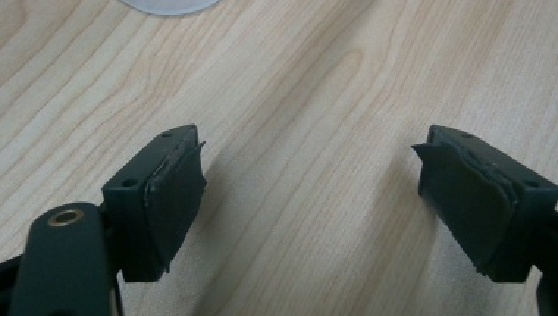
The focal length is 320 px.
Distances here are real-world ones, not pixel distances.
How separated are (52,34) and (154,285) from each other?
0.106 m

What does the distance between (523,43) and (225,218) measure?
0.130m

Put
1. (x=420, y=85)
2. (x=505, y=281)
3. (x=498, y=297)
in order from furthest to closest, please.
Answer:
(x=420, y=85), (x=498, y=297), (x=505, y=281)

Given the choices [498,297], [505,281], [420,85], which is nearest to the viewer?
[505,281]

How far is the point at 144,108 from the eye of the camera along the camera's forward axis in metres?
0.114

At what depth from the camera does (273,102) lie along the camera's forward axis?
0.114 metres

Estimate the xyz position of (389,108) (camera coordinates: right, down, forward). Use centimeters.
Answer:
(4.0, -1.8, 11.2)

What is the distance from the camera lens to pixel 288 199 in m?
0.102

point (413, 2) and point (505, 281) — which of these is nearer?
point (505, 281)

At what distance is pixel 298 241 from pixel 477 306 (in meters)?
0.055

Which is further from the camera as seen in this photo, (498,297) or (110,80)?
(110,80)

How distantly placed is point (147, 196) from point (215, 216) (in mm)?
37

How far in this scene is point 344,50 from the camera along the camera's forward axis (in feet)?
0.394

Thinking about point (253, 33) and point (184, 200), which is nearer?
point (184, 200)

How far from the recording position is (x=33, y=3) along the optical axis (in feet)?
0.429

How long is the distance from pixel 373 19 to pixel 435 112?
1.77 inches

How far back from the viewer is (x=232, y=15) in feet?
0.415

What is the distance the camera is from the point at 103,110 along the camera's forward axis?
11.4cm

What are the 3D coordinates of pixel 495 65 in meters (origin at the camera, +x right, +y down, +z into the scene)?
(0.082, -0.035, 0.117)

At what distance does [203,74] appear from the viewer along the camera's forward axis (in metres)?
0.118

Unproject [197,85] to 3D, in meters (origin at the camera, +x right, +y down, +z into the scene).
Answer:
(-0.030, -0.026, 0.116)

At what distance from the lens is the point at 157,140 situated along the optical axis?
84 mm

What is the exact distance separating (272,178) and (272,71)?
0.135 ft
